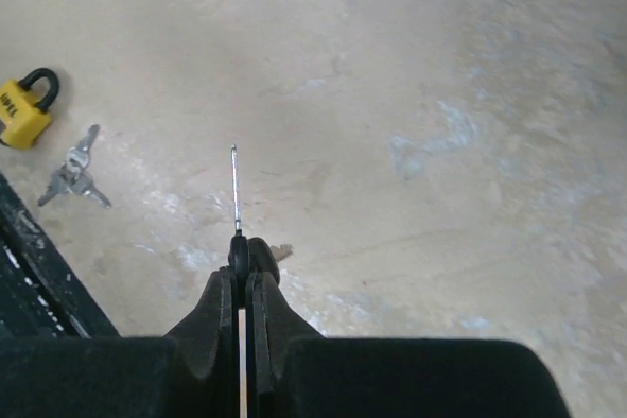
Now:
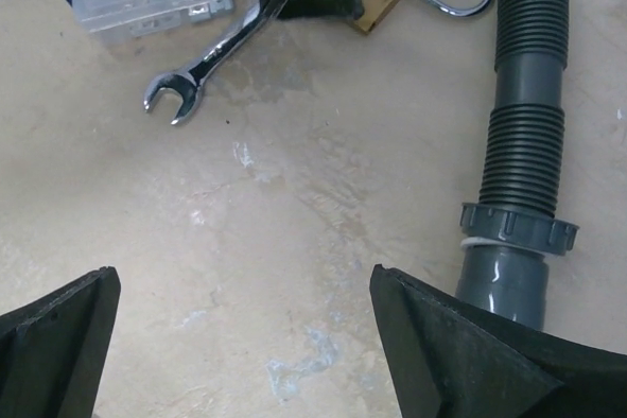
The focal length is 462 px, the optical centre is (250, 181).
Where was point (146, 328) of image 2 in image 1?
[257, 95]
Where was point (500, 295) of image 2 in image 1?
out of view
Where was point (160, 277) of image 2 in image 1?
[276, 41]
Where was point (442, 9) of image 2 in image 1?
out of view
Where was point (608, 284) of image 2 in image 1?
out of view
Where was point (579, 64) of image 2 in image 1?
out of view
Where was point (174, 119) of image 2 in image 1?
out of view
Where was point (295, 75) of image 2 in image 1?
out of view
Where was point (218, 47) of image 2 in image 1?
out of view
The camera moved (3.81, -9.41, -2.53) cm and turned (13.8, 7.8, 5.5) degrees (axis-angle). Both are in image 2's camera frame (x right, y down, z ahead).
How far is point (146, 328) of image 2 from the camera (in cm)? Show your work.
Same point in image 1: (257, 95)
Lens distortion: small
Corrected for the turn = (257, 95) rotated by (-13.8, -7.8, -5.5) degrees = (191, 210)
Parallax in y = 210 - 328 = -118 px
Pixels from centre = 210 - 181 = 29 px
Depth = (focal length * move down - pixels from centre * move ahead) / parallax = (462 * (-9.41) - 29 * (-2.53)) / (-118) = (-4347.42 - (-73.37)) / (-118) = -4274.05 / (-118) = 36.2 cm
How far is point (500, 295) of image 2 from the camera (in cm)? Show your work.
Same point in image 1: out of view, so can't triangulate
Depth ≈ 28.0 cm
